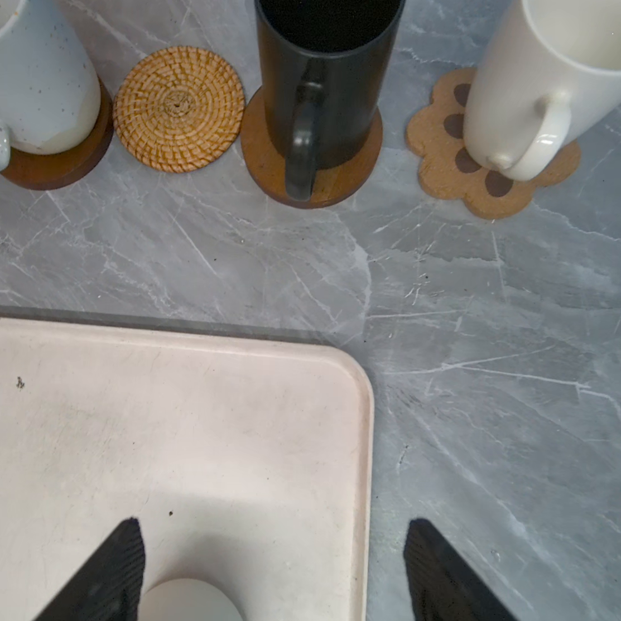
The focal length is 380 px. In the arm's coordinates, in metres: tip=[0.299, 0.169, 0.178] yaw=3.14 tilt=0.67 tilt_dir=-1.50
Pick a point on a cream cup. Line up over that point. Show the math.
Cream cup: at (570, 76)
Where the gripper would land: (297, 460)
Offset right in the image ≈ 0.138 m
Offset up in the image ≈ 0.182 m
Image right, in the arm's axes = (cos(yaw), sin(yaw)) = (cos(3.14), sin(3.14)) = (-1.000, 0.002)
Image up, in the arm's axes = (-sin(yaw), cos(yaw)) = (-0.002, -1.000)
Move = offset right × image right + offset up × image up = 0.138 × (-1.000, 0.002) + 0.182 × (-0.002, -1.000) = (-0.138, -0.182) m
Goal = tip + move = (0.299, 0.169) + (-0.138, -0.182) = (0.161, -0.013) m
Length of the move = √((-0.138)² + (-0.182)²) = 0.228 m
Lined up already (within 0.02 m)? 0.228 ≥ 0.02, so no
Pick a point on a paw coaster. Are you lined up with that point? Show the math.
Paw coaster: at (442, 168)
Where the gripper would land: (297, 460)
Offset right in the image ≈ 0.110 m
Offset up in the image ≈ 0.198 m
Image right, in the arm's axes = (cos(yaw), sin(yaw)) = (cos(3.14), sin(3.14)) = (-1.000, 0.002)
Image up, in the arm's axes = (-sin(yaw), cos(yaw)) = (-0.002, -1.000)
Move = offset right × image right + offset up × image up = 0.110 × (-1.000, 0.002) + 0.198 × (-0.002, -1.000) = (-0.110, -0.198) m
Goal = tip + move = (0.299, 0.169) + (-0.110, -0.198) = (0.189, -0.029) m
Length of the move = √((-0.110)² + (-0.198)²) = 0.227 m
Lined up (within 0.02 m)? 0.227 ≥ 0.02, so no
